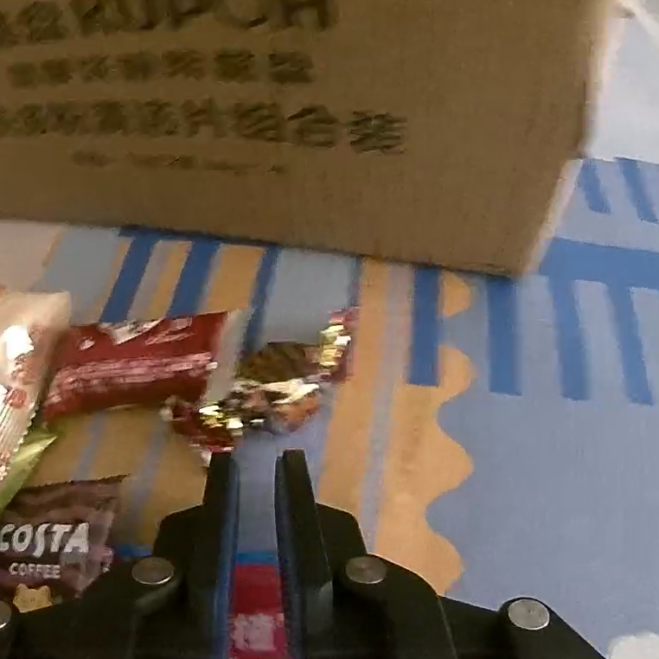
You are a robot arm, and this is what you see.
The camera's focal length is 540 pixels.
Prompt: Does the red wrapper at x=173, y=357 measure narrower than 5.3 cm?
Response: Yes.

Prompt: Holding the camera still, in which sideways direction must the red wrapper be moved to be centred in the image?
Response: Right.

